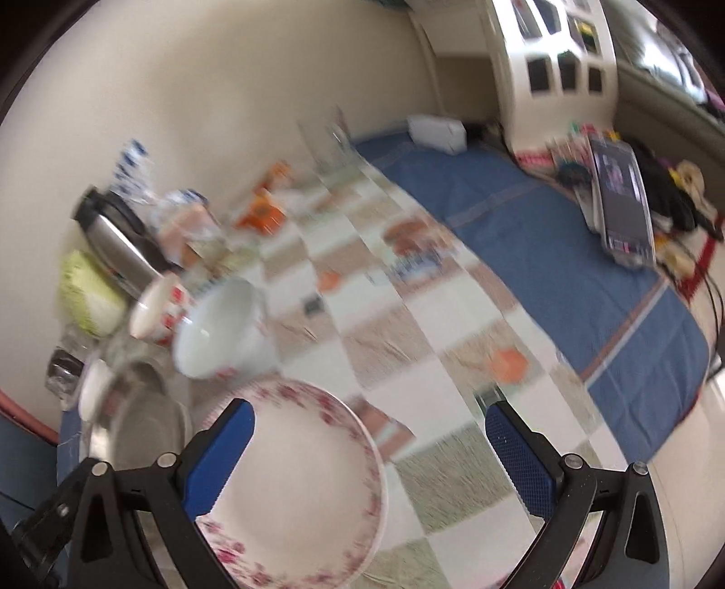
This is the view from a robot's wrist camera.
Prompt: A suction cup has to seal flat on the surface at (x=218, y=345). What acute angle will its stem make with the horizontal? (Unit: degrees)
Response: Around 70°.

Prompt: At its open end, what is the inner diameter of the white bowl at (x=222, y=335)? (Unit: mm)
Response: Around 107 millimetres.

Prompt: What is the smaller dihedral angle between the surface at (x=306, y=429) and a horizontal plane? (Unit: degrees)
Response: Around 8°.

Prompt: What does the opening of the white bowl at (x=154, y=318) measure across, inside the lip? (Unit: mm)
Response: Around 105 millimetres.

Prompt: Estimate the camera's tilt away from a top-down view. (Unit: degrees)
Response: Around 42°.

